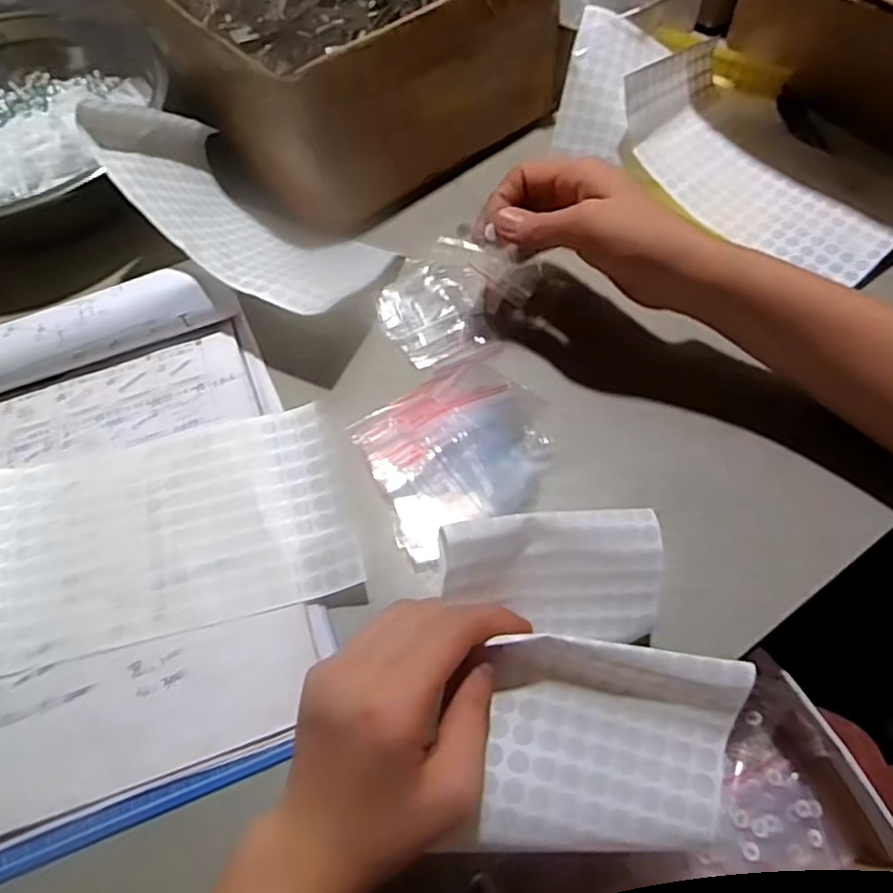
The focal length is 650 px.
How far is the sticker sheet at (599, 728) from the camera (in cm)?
28.9
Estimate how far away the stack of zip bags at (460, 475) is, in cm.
41.7
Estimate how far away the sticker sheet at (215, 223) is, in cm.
45.9
